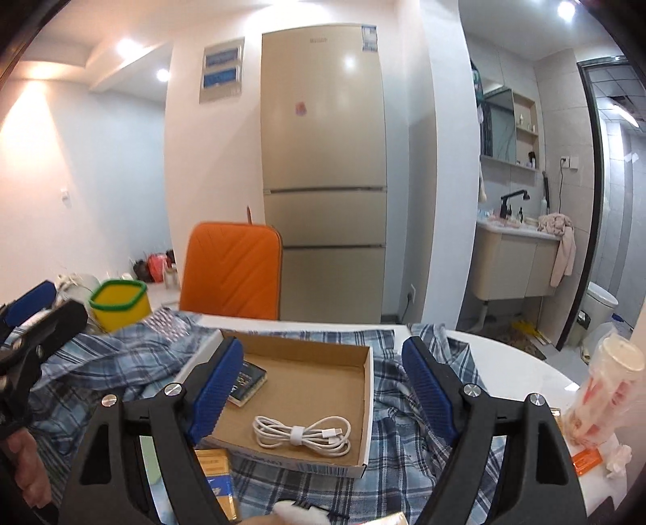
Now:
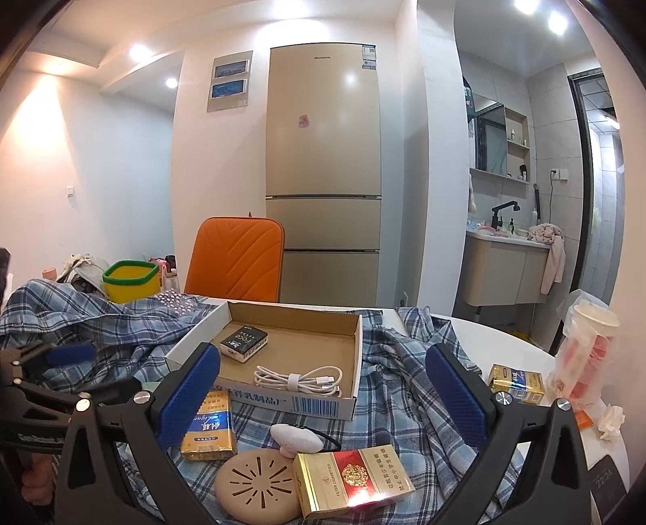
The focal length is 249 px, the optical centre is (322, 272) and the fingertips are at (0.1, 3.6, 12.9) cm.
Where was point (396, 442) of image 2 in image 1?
[407, 502]
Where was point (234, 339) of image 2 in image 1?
[230, 380]
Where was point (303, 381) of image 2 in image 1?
[307, 434]
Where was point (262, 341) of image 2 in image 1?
[261, 380]
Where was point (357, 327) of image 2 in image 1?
[367, 359]
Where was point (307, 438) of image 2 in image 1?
[313, 521]
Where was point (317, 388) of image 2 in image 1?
[323, 443]
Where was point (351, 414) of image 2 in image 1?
[361, 473]
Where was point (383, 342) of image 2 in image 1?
[396, 378]
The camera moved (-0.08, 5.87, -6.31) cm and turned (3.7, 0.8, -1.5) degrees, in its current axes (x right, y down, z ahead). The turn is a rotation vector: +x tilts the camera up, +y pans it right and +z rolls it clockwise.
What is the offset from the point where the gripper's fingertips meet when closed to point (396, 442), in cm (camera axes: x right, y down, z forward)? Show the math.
Match in image 1: (407, 502)
Lens distortion: too large to triangulate
Estimated depth: about 19.4 cm
Right of the camera: about 7.3 cm
Down from the camera: about 16.7 cm
Offset = (right, down, depth) - fingertips = (7.3, 16.7, 19.4) - (0.1, 3.6, 12.9) = (7.2, 13.1, 6.5) cm
Would the fingertips close on that exact spot? no
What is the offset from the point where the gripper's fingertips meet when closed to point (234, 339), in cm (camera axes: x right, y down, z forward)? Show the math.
Match in image 1: (230, 380)
Lens distortion: too large to triangulate
Estimated depth: about 34.1 cm
Right of the camera: about -13.0 cm
Down from the camera: about 9.8 cm
Offset = (right, down, depth) - fingertips = (-13.0, 9.8, 34.1) - (0.1, 3.6, 12.9) = (-13.1, 6.2, 21.2) cm
Would the fingertips close on that exact spot? no
